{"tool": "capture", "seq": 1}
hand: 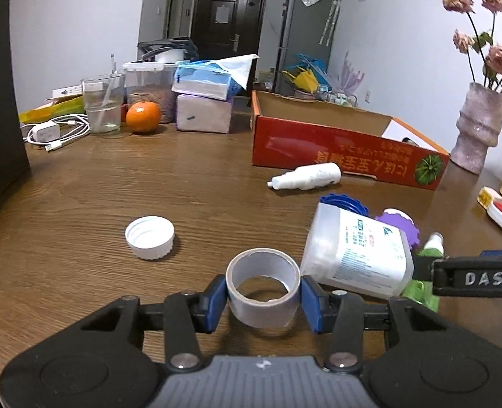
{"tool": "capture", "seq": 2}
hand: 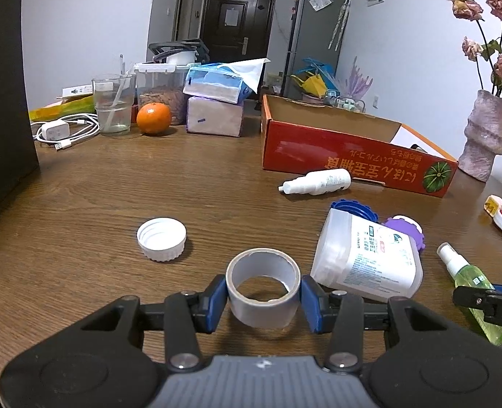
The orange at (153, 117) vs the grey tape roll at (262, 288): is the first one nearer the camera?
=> No
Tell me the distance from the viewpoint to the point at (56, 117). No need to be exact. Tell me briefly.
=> 49 cm, roughly.
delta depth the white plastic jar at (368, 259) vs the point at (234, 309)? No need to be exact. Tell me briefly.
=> By about 4 cm.
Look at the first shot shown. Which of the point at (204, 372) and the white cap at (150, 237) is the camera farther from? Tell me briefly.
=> I think the white cap at (150, 237).
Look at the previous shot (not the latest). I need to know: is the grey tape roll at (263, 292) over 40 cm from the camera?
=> No
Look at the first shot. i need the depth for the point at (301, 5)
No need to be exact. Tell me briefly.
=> I'd say 237 cm.
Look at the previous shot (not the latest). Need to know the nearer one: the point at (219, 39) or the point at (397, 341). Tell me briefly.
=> Going with the point at (397, 341).
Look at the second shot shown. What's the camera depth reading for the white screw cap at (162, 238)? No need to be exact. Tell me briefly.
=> That's 21 cm.
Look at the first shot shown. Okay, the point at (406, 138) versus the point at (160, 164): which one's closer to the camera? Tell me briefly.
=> That's the point at (160, 164).
